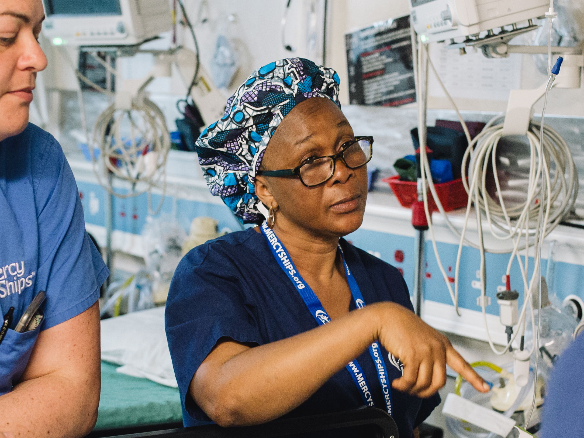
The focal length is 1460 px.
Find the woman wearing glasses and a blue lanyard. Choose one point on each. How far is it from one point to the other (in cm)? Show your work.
Woman wearing glasses: pixel (298, 324), depth ≈ 207.2 cm
Blue lanyard: pixel (325, 317), depth ≈ 209.0 cm
Offset across the image ≈ 3.9 cm
Depth offset = 209.0 − 207.2 = 1.8 cm
Distance = √(offset across the image² + depth offset²) = √(3.9² + 1.8²) = 4.3 cm
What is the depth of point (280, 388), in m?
1.863
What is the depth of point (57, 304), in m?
1.841
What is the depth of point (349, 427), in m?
2.086
